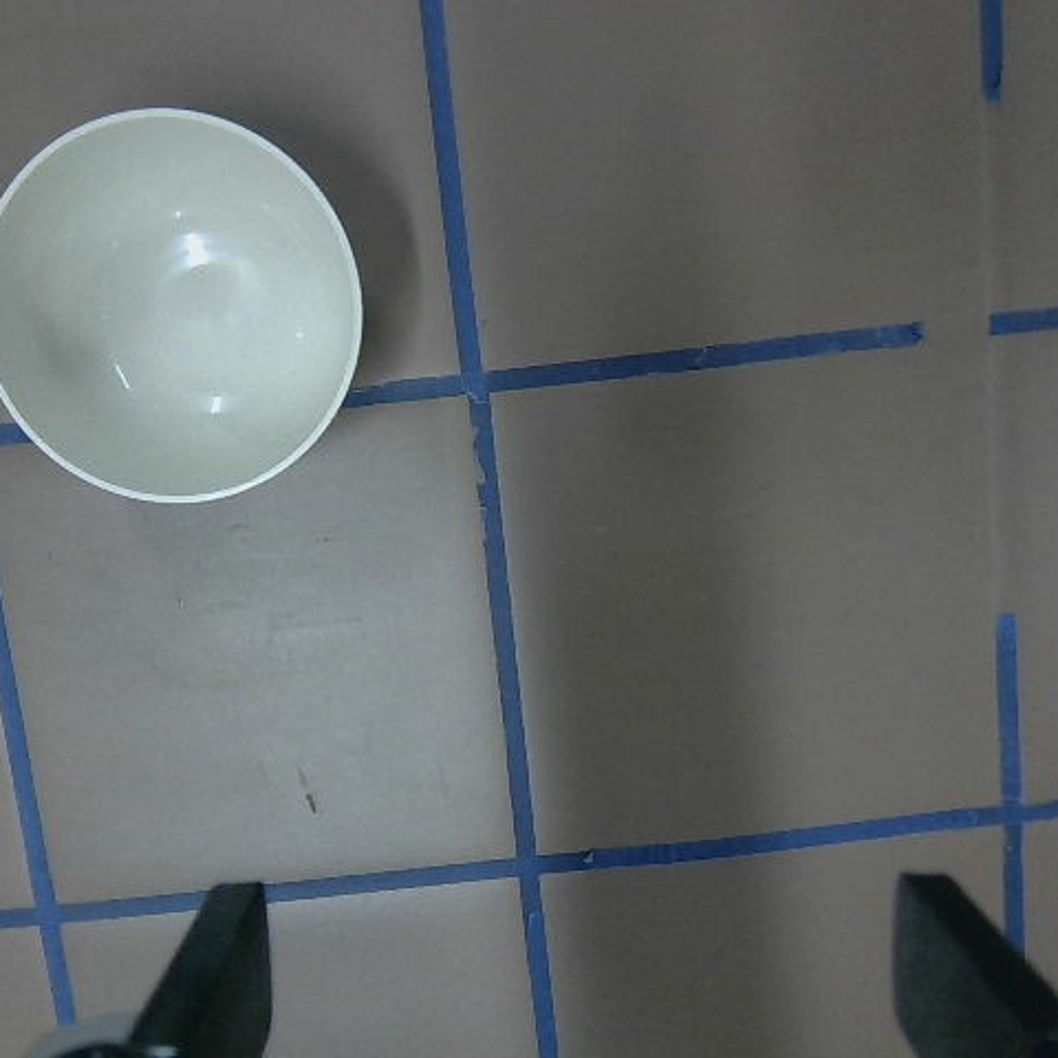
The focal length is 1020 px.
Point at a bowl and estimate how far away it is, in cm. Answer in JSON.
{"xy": [168, 296], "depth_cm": 46.5}
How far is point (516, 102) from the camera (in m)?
0.45
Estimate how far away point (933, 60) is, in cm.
44.8
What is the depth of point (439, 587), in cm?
48.5
